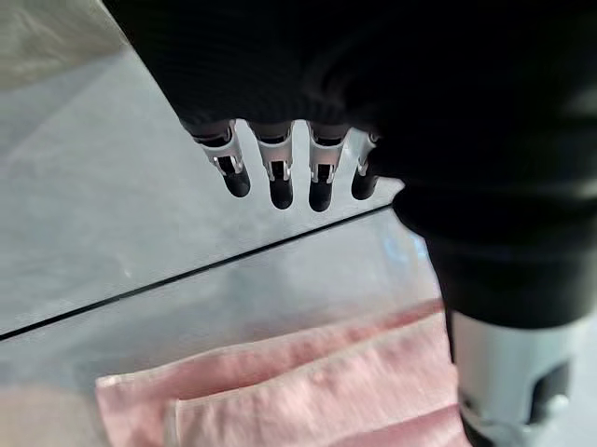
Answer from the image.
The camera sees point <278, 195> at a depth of 17 cm.
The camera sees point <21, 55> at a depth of 24 cm.
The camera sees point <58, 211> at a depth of 27 cm.
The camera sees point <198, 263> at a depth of 29 cm.
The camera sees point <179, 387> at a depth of 26 cm.
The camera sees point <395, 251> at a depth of 31 cm.
